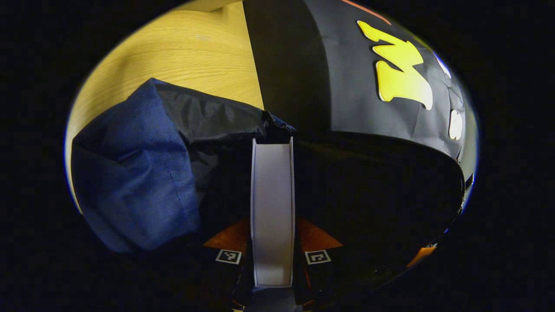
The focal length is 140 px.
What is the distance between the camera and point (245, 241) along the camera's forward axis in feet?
0.28

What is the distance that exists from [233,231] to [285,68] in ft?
1.20

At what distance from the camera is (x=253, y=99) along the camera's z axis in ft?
0.93

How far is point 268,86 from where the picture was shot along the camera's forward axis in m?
0.30

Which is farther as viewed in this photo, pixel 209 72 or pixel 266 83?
pixel 266 83

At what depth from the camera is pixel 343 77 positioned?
0.833ft

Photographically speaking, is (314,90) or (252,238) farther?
(314,90)

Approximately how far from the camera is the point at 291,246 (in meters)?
0.09

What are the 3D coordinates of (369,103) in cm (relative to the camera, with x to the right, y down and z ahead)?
(25.6, -17.0, 28.7)

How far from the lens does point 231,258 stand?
0.198ft

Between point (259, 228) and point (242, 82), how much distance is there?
0.885ft

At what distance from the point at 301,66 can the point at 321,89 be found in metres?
0.08

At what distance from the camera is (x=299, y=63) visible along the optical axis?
24.9 centimetres

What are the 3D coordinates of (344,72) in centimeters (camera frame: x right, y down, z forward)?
(17.0, -24.1, 24.5)

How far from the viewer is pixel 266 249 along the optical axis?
0.09m

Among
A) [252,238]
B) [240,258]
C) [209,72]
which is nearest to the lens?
[240,258]

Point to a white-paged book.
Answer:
(272,208)

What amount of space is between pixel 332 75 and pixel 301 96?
0.10 meters
